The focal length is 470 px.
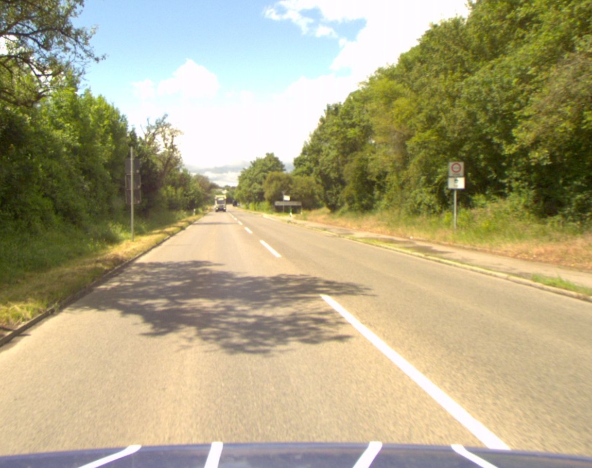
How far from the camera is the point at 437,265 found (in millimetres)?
13710

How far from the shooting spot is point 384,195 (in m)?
31.7

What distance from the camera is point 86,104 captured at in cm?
2244

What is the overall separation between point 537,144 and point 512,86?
2039 mm

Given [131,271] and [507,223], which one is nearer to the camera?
[131,271]

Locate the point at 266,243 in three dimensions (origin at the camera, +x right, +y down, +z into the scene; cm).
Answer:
(-130, 36, 1842)

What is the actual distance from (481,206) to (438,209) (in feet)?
8.92

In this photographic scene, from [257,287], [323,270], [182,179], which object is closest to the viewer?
[257,287]

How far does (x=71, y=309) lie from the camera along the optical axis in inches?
292

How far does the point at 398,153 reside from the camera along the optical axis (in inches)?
1073

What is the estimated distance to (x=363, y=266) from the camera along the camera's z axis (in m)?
12.6

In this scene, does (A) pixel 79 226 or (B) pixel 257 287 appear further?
(A) pixel 79 226

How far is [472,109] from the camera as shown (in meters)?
19.2

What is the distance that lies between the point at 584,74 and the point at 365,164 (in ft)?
66.8

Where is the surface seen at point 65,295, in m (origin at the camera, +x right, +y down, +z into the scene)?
(-4.06, 1.08, 7.71)

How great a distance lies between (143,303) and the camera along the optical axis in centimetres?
798

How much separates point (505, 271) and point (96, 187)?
20006 millimetres

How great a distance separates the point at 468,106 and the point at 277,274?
10135 mm

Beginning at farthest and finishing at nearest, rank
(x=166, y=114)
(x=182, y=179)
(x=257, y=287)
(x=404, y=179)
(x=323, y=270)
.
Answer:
(x=182, y=179) > (x=166, y=114) > (x=404, y=179) > (x=323, y=270) > (x=257, y=287)

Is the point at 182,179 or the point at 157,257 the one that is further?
the point at 182,179

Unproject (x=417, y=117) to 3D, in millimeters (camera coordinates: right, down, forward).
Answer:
(4996, -5049, 21082)

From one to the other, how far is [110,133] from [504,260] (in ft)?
80.1

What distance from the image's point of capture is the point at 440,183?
23.5 metres
